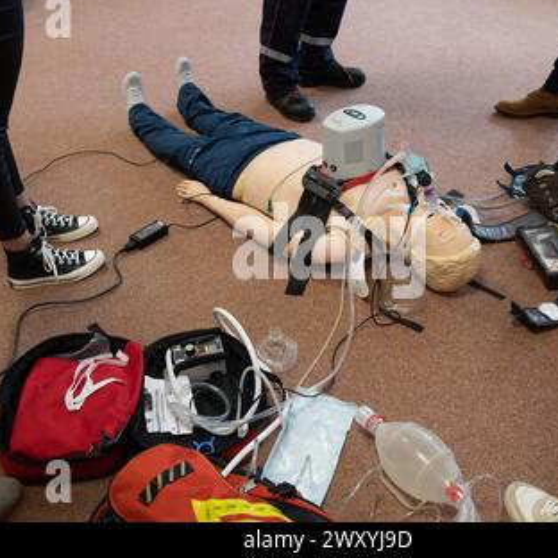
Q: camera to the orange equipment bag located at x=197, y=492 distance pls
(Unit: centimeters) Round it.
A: 175 cm.
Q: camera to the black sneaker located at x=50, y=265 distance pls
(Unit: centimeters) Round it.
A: 231 cm.
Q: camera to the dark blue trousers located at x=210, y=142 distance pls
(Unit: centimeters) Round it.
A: 272 cm.
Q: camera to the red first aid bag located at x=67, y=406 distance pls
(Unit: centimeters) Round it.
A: 192 cm.
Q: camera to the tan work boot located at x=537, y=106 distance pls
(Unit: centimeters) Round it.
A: 308 cm.
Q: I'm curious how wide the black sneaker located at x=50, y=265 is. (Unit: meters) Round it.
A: 0.12 m.
